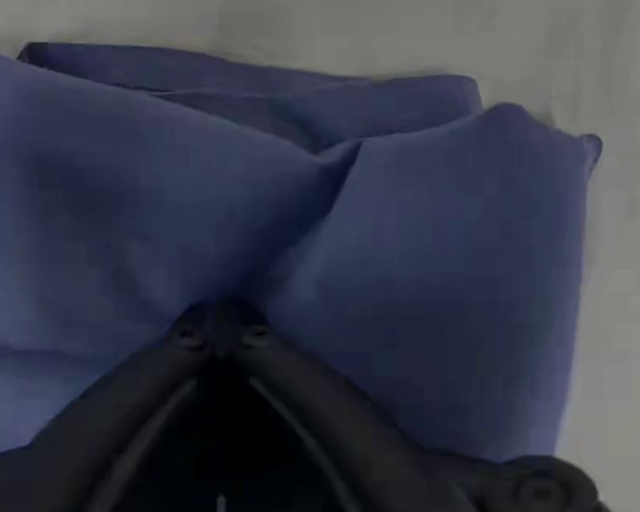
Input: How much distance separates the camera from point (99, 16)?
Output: ~13.6cm
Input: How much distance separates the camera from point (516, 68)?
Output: ~12.2cm
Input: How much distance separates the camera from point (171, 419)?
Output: ~7.5cm
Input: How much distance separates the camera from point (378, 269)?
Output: ~11.6cm
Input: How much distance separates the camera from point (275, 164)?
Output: ~11.4cm
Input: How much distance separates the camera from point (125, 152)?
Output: ~11.0cm
